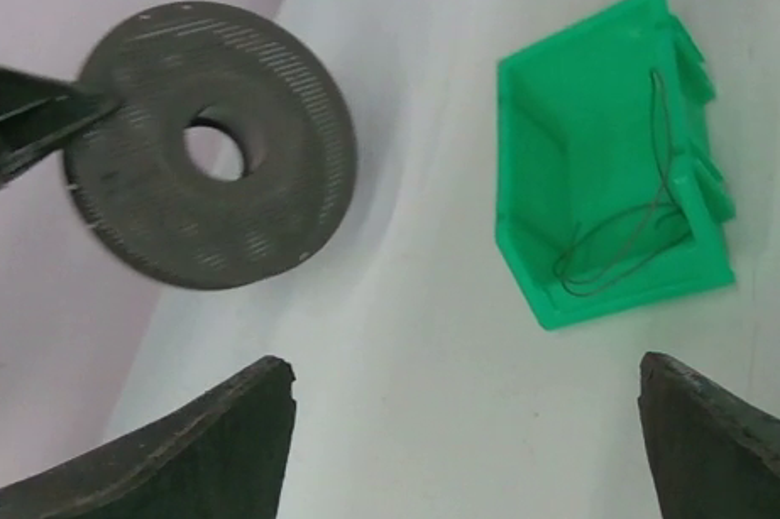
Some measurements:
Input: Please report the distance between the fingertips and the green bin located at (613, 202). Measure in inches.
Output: about 14.0 inches
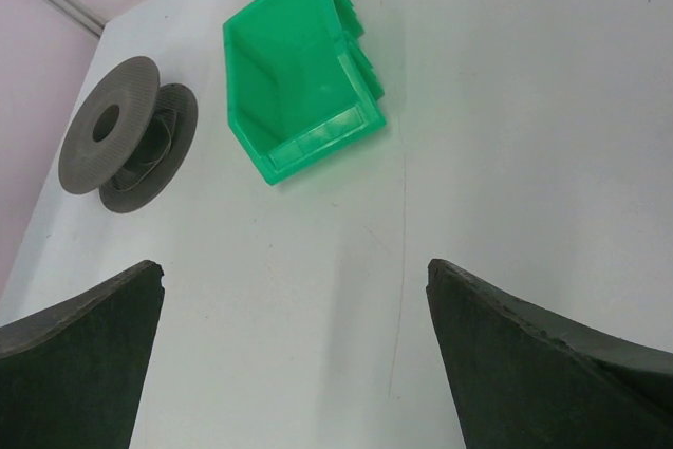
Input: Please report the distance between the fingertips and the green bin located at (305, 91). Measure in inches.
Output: about 13.8 inches
